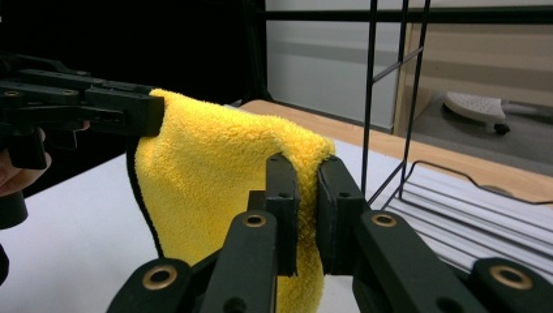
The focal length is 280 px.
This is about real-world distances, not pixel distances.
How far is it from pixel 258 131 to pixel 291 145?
18 mm

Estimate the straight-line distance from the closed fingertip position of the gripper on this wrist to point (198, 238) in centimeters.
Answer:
7.9

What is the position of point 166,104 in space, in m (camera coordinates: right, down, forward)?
(-0.064, -0.030, 0.165)

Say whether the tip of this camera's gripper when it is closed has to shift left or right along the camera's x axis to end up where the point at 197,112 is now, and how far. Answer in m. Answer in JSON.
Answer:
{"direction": "left", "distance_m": 0.049}

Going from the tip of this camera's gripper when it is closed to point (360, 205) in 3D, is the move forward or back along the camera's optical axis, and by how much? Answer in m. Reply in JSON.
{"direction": "back", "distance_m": 0.037}

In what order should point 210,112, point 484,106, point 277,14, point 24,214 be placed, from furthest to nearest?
point 484,106 → point 277,14 → point 24,214 → point 210,112

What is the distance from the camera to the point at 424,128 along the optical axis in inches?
66.27

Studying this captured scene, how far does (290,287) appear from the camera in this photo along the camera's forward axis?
3.54 inches

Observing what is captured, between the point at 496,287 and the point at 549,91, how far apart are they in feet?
4.802

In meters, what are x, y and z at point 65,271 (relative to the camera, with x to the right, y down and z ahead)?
(-0.245, 0.135, 0.328)

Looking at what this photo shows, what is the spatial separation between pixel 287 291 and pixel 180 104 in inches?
4.53

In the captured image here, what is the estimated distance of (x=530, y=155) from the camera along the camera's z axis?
1.354 meters

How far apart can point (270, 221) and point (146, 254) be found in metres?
0.325

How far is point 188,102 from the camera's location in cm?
16.0

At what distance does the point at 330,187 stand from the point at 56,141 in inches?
7.67

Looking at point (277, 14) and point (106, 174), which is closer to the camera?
point (106, 174)

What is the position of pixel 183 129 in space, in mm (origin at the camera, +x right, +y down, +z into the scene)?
(-47, -14, 145)

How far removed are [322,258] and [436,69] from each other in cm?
148.6

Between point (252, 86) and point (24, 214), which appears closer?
point (24, 214)

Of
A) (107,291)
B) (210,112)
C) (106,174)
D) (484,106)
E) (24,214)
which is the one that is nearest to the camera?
(210,112)

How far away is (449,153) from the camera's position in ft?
1.539

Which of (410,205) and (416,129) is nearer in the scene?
(410,205)

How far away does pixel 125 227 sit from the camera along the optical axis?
379 mm

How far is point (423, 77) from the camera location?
1358 mm

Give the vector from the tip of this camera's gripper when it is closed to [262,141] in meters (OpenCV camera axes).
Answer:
(-0.014, -0.012, 0.003)

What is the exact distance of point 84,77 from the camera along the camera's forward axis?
17.2 centimetres

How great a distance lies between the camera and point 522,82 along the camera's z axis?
1.119 m
